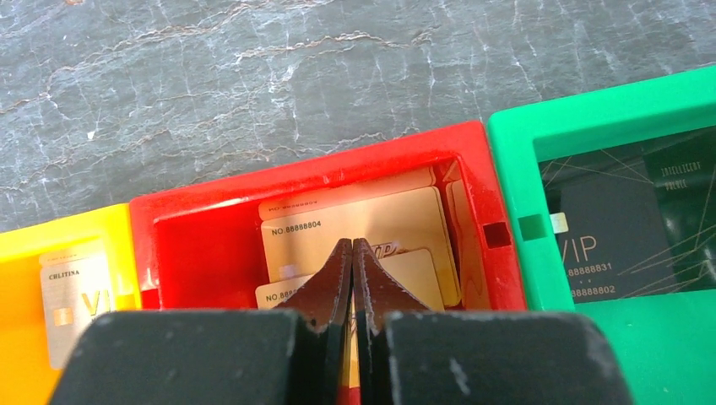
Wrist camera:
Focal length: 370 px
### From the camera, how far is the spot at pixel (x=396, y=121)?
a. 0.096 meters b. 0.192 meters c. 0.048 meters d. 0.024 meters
b

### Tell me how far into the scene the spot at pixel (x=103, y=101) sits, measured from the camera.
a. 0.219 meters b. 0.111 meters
a

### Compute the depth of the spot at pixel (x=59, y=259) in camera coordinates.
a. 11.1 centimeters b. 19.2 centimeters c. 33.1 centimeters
b

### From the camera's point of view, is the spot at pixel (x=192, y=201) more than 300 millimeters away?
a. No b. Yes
a

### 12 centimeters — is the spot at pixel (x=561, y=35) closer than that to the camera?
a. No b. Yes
a

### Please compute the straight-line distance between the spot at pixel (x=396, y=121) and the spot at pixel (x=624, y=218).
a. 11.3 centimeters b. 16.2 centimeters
a

